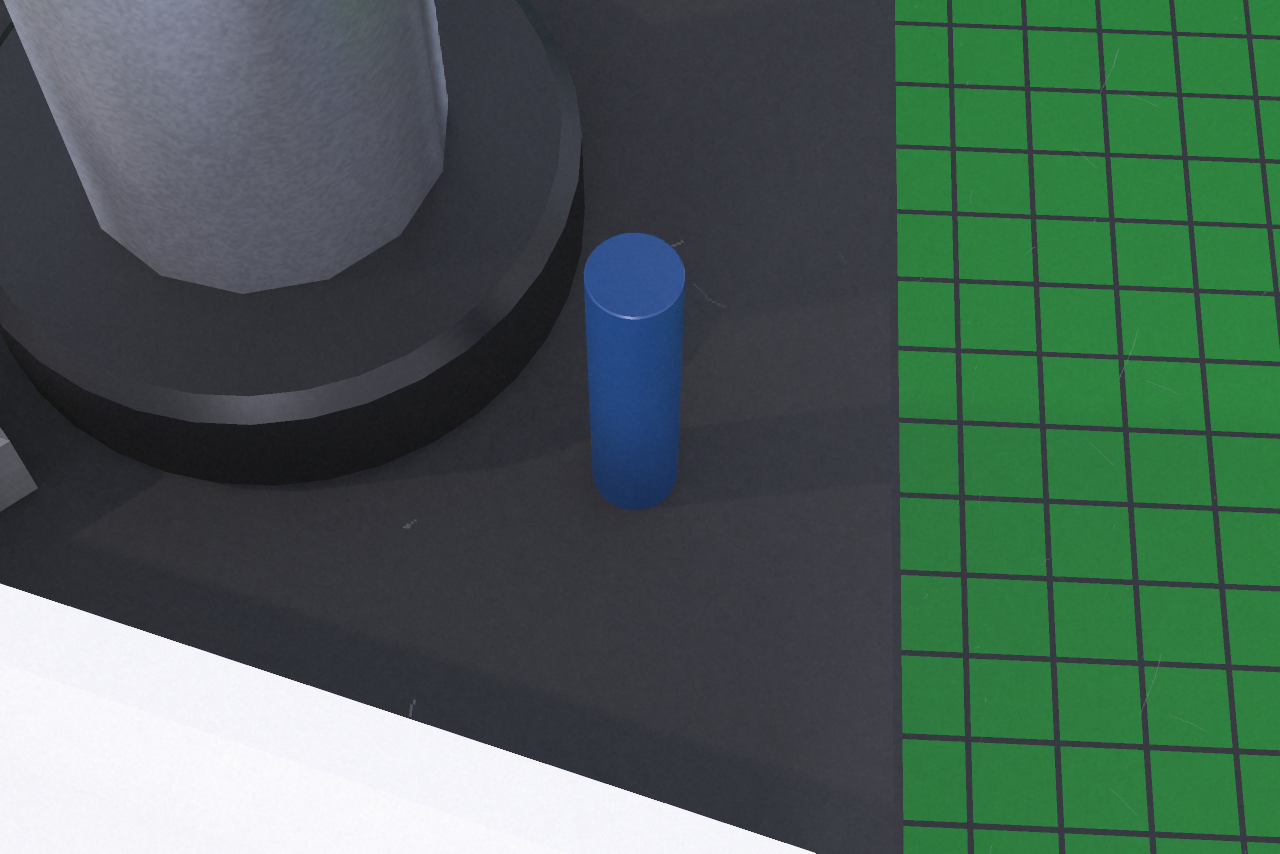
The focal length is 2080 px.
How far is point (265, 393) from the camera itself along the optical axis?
0.39 meters

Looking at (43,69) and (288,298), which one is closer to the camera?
(43,69)

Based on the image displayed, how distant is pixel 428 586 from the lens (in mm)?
412

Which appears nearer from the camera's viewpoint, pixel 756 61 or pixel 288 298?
pixel 288 298

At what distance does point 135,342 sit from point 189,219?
0.100 ft

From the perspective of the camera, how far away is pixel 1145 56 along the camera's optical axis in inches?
49.68

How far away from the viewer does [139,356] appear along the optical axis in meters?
0.40

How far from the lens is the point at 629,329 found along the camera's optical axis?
1.161 ft

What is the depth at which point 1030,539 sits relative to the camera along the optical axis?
1.12m

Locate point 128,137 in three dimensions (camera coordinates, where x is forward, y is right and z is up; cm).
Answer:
(36.1, -8.9, 5.0)

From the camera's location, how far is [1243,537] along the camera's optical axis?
3.666 ft

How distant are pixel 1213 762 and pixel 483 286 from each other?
0.76 m

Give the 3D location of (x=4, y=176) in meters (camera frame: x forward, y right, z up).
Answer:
(0.414, -0.127, 0.050)

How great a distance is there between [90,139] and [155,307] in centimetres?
4.2

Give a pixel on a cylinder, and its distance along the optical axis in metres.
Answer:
(634, 366), 0.366 metres

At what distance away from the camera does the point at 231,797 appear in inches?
13.94

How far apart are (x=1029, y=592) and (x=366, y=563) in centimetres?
73.9

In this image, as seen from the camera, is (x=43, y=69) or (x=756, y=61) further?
(x=756, y=61)
